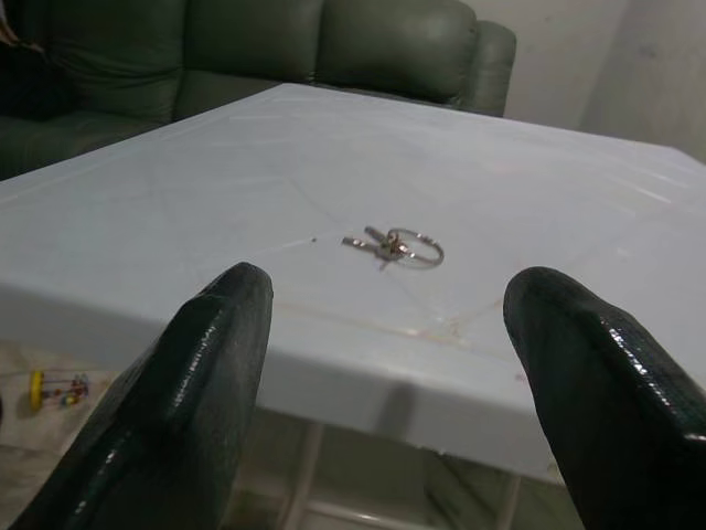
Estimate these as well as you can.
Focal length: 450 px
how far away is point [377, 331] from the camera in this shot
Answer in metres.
approx. 0.221 metres

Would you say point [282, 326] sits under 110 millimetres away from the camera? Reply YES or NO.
NO

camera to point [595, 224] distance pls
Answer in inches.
approx. 16.2 inches

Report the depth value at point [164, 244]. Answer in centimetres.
approx. 26.6 centimetres

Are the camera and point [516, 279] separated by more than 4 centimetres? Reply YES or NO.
YES

